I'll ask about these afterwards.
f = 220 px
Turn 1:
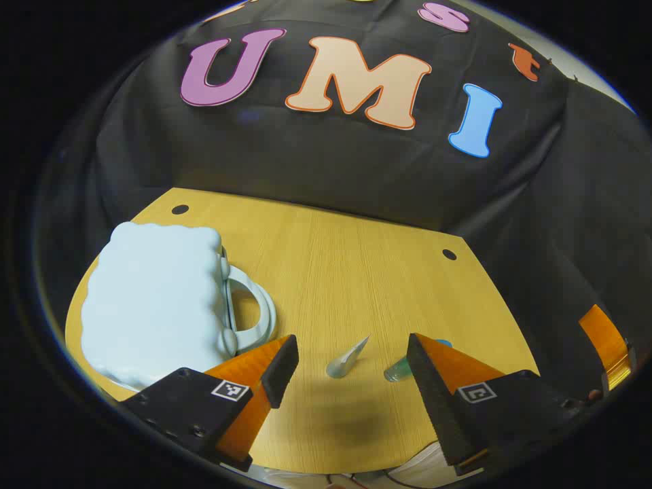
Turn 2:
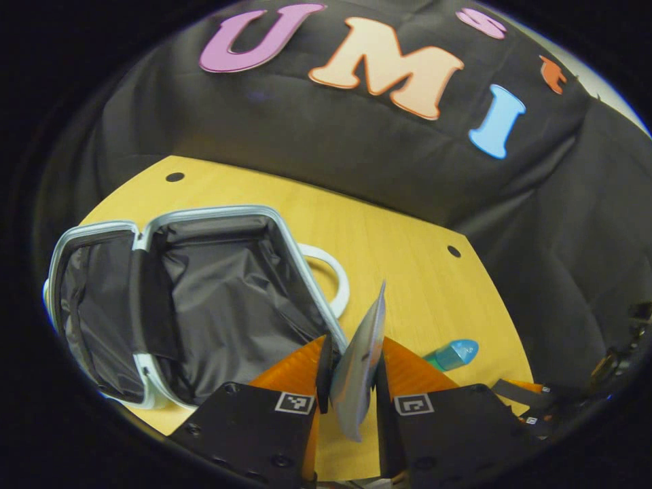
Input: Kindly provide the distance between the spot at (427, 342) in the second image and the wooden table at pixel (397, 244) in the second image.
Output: 293 mm
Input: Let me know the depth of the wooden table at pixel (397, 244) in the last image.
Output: 533 mm
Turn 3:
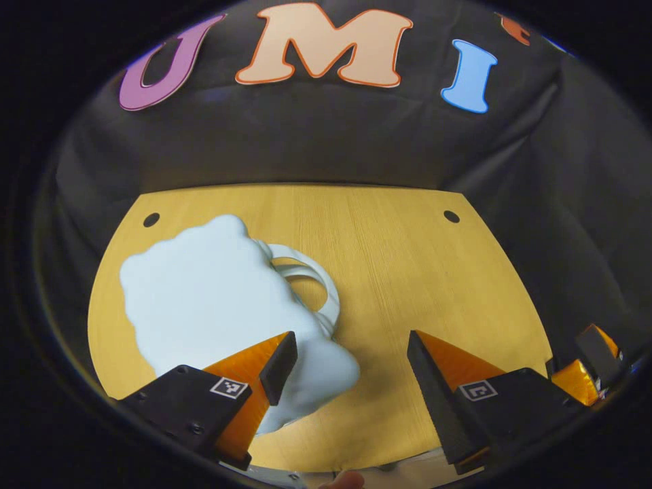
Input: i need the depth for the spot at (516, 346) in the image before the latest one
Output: 338 mm
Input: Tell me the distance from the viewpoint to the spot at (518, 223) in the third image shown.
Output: 616 mm
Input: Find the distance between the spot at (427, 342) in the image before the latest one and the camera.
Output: 318 mm
